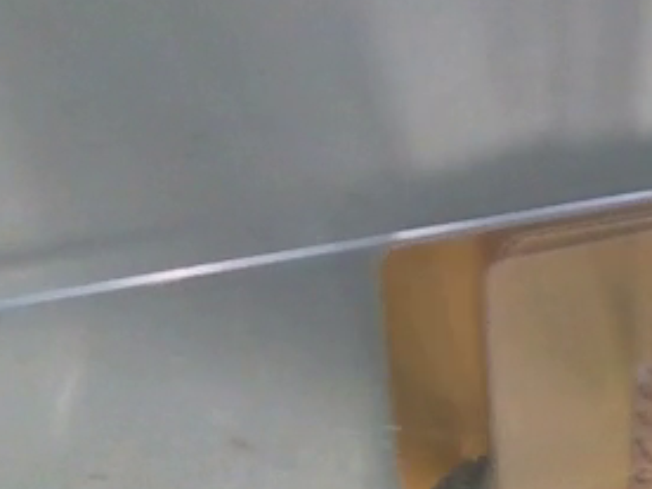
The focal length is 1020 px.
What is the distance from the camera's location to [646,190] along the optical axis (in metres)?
0.142

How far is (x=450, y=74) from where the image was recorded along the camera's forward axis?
0.429ft

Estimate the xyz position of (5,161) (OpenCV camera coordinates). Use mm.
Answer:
(-34, -9, 127)

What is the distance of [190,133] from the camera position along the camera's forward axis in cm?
12.9

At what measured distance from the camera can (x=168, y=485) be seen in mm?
148

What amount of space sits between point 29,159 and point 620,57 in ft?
0.238

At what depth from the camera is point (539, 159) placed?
0.451ft

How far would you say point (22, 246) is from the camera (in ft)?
0.432

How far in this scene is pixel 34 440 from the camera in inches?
5.59

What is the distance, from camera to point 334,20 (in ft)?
0.413

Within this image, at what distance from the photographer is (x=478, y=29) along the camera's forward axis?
12.9cm

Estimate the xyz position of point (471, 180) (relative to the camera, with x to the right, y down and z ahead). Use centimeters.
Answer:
(2.0, -0.9, 13.7)

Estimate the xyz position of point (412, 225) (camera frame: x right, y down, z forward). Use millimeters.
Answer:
(12, -3, 138)

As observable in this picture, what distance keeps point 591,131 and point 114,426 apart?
0.245 feet

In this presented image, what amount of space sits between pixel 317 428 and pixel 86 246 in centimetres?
4.0

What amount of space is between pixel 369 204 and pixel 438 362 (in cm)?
2.6
